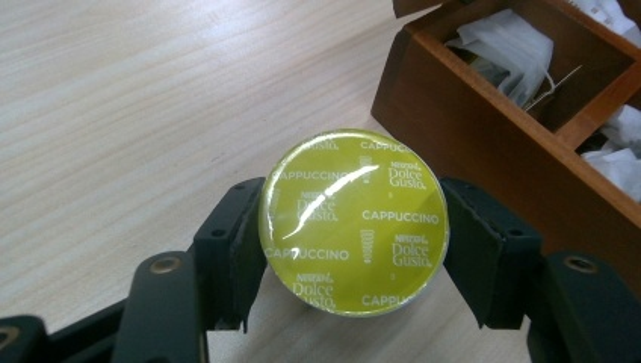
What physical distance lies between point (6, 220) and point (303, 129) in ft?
0.41

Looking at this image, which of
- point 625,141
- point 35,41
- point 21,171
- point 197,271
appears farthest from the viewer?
point 35,41

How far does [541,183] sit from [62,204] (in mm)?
180

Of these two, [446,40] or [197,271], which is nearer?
[197,271]

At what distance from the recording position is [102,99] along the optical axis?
15.7 cm

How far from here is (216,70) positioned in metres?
0.17

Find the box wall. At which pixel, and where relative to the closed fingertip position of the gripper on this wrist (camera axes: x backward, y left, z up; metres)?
(484, 142), offset (-0.002, -0.049, 0.021)

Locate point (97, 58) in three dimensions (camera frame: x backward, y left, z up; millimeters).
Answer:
(-167, 115, 63)

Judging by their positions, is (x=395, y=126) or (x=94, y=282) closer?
(x=94, y=282)

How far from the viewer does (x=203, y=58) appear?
173 millimetres

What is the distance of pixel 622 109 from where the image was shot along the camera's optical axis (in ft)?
0.39

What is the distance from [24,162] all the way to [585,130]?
21.3 cm

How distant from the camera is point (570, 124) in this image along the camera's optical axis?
0.338 feet

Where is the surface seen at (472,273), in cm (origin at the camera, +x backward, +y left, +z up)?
(-7.5, -3.5, -2.1)

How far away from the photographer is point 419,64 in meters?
0.12

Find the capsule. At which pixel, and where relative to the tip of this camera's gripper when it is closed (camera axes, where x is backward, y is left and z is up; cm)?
[353,220], offset (3.6, 0.2, -0.2)

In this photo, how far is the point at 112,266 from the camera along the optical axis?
0.410 feet

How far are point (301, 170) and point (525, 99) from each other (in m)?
0.09

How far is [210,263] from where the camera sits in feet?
0.22
